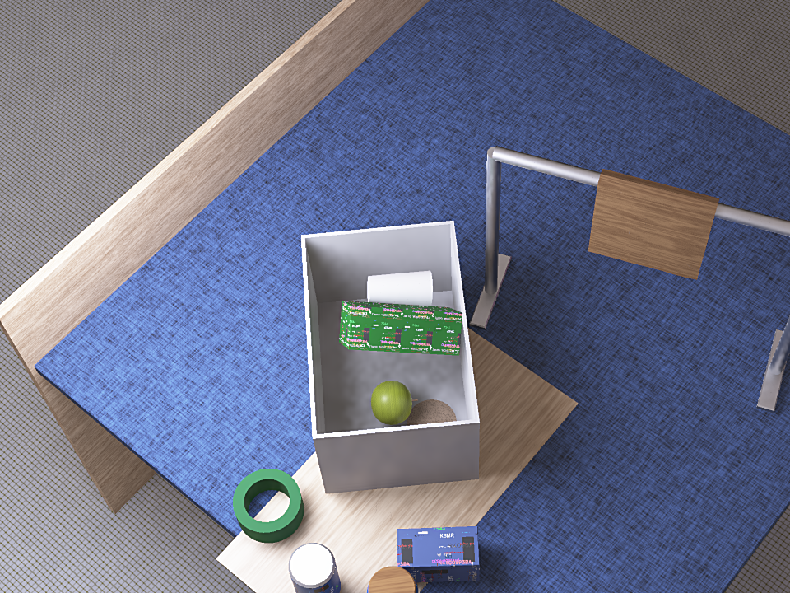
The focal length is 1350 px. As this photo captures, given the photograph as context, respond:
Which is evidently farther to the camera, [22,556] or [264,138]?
[22,556]

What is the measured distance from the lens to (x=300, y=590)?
2.106 metres

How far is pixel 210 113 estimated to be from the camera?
3.599m

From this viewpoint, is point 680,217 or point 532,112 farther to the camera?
point 532,112

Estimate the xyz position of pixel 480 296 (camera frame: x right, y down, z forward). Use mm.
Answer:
(155, -1, 2452)

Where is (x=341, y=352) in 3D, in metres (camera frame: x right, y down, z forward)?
(-0.096, 0.101, 2.412)

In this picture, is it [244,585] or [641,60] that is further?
[244,585]

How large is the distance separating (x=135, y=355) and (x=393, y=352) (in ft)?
1.534

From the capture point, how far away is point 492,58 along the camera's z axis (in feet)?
9.036

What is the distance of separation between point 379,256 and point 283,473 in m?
0.410

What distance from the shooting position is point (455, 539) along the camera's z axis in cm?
214.6

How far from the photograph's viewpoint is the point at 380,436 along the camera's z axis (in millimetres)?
2103

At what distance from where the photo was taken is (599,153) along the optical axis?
2617 millimetres

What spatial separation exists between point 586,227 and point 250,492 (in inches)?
31.63

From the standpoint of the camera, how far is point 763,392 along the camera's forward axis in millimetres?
2324

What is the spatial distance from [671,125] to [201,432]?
109.0cm

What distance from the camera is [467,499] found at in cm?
225.9
